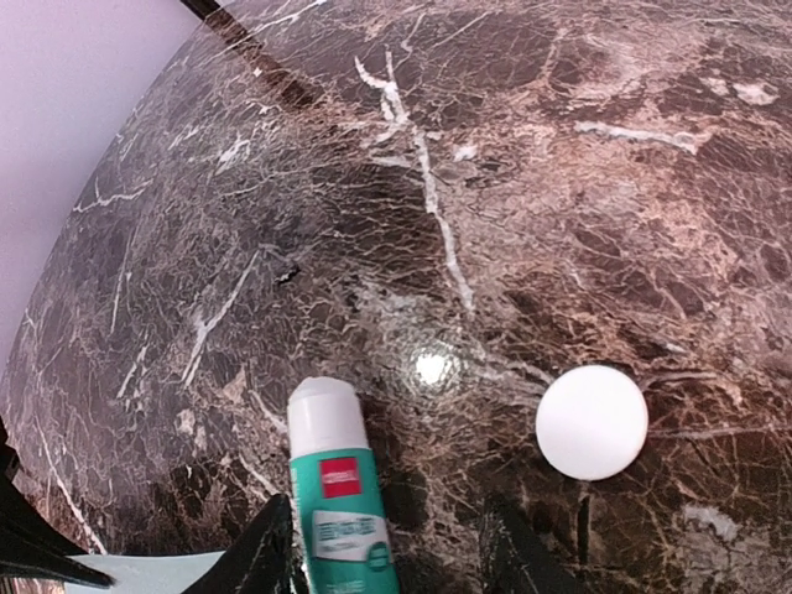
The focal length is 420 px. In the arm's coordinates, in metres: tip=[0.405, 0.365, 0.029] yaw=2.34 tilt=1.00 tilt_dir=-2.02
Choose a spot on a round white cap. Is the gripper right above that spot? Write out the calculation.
Round white cap: at (592, 420)
Going straight down, the gripper lands at: (414, 510)
Error right in the image: about 0.049 m
Error up in the image: about 0.016 m
Image right, in the arm's axes = (cos(yaw), sin(yaw)) = (cos(2.34), sin(2.34)) = (-0.696, 0.718)
Image up, in the arm's axes = (-sin(yaw), cos(yaw)) = (-0.718, -0.696)
Move = error right * image right + error up * image up = 0.049 * (-0.696, 0.718) + 0.016 * (-0.718, -0.696) = (-0.046, 0.024) m
Goal = tip + move = (0.405, 0.365) + (-0.046, 0.024) = (0.359, 0.389) m
Distance to move = sqrt((-0.046)^2 + 0.024^2) = 0.052 m
Lined up (within 0.02 m)? 0.052 >= 0.02, so no
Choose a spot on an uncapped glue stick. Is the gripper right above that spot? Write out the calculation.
Uncapped glue stick: at (338, 495)
Going straight down, the gripper lands at: (414, 510)
Error right in the image: about -0.013 m
Error up in the image: about 0.004 m
Image right, in the arm's axes = (cos(yaw), sin(yaw)) = (cos(2.34), sin(2.34)) = (-0.696, 0.718)
Image up, in the arm's axes = (-sin(yaw), cos(yaw)) = (-0.718, -0.696)
Move = error right * image right + error up * image up = -0.013 * (-0.696, 0.718) + 0.004 * (-0.718, -0.696) = (0.006, -0.012) m
Goal = tip + move = (0.405, 0.365) + (0.006, -0.012) = (0.411, 0.353) m
Distance to move = sqrt(0.006^2 + (-0.012)^2) = 0.013 m
Lined up (within 0.02 m)? 0.013 < 0.02, so yes
